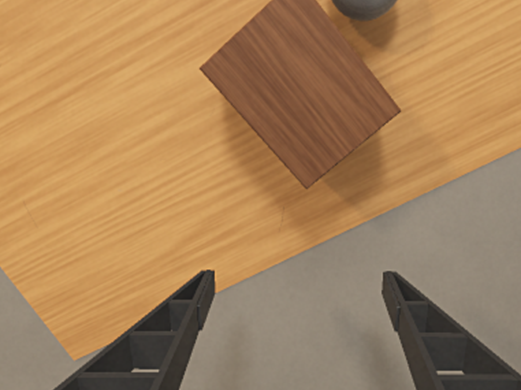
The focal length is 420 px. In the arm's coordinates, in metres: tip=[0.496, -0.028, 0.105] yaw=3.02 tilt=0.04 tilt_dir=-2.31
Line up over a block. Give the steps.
Block: at (300, 85)
Where the gripper would land: (296, 218)
Offset right in the picture ≈ 0.001 m
Offset up in the picture ≈ 0.068 m
Picture right, in the arm's axes = (cos(yaw), sin(yaw)) = (cos(3.02), sin(3.02)) = (-0.993, 0.121)
Picture up, in the arm's axes = (-sin(yaw), cos(yaw)) = (-0.121, -0.993)
Move = offset right × picture right + offset up × picture up = 0.001 × (-0.993, 0.121) + 0.068 × (-0.121, -0.993) = (-0.009, -0.067) m
New position = tip + move = (0.496, -0.028) + (-0.009, -0.067) = (0.487, -0.095) m
Length of the move = √((-0.009)² + (-0.067)²) = 0.068 m
Already lined up (within 0.02 m)? 0.068 ≥ 0.02, so no
